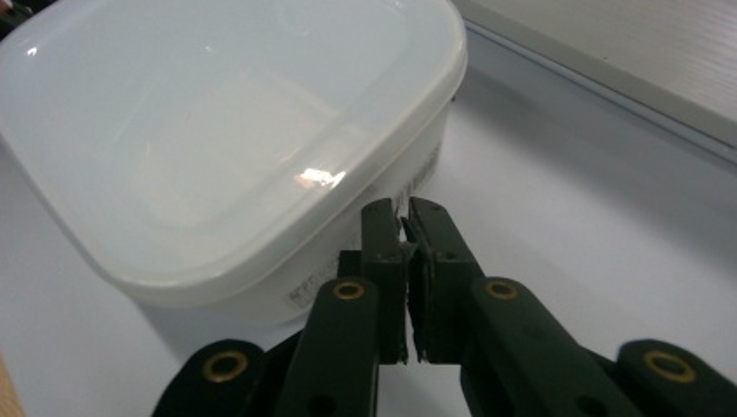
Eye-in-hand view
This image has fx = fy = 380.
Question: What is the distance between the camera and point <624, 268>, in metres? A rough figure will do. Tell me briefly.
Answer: About 0.13m from the camera.

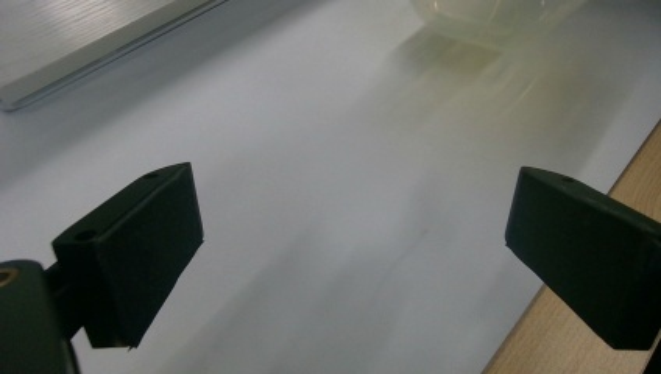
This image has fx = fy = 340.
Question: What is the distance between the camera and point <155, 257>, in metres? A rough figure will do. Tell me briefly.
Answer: About 0.08m from the camera.

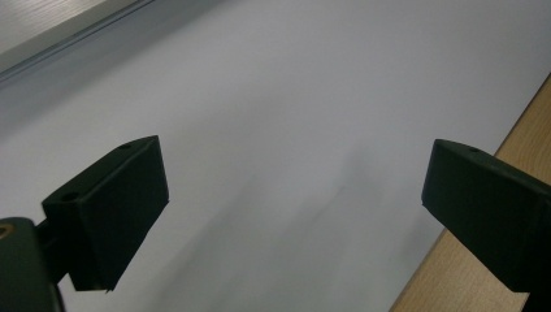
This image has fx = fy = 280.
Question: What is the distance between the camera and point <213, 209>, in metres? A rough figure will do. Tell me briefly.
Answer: About 0.13m from the camera.

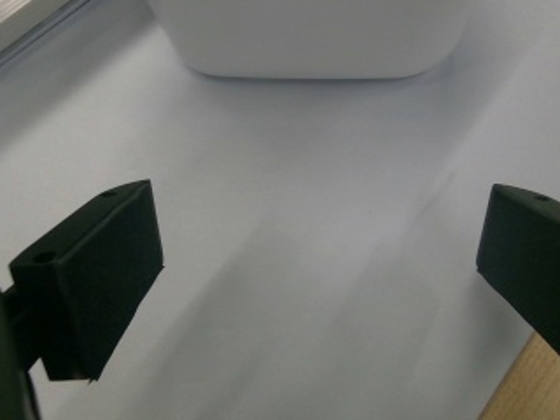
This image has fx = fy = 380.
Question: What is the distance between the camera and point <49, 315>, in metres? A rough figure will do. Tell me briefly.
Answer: About 0.07m from the camera.

